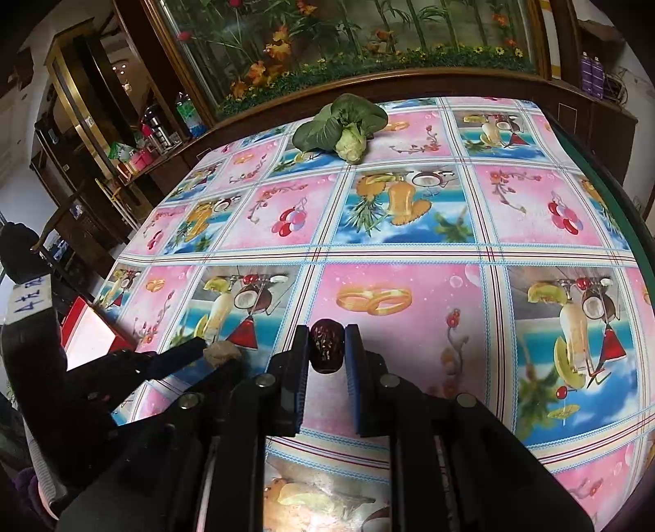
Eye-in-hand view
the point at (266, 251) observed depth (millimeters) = 243
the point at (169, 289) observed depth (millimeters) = 264
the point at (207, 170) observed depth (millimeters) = 493
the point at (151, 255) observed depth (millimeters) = 345
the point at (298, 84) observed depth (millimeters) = 962
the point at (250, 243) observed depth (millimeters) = 261
